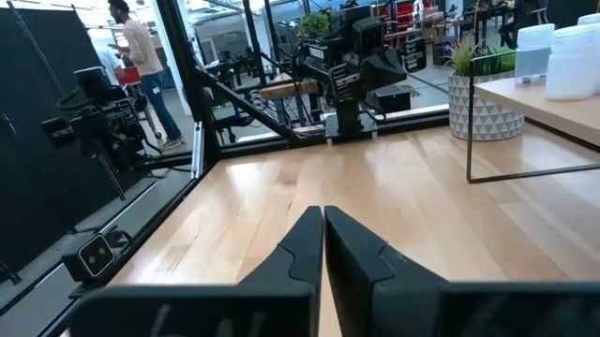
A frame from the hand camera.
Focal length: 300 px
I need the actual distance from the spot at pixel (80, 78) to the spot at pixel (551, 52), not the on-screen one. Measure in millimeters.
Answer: Roughly 827 millimeters.
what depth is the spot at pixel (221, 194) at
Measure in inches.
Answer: 23.6 inches, roughly.
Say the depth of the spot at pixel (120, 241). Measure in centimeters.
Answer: The depth is 49.2 centimeters.
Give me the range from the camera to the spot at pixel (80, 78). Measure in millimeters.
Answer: 677 millimeters.
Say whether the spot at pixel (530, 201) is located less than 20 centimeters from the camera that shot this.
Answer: no
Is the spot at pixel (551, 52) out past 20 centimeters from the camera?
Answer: yes
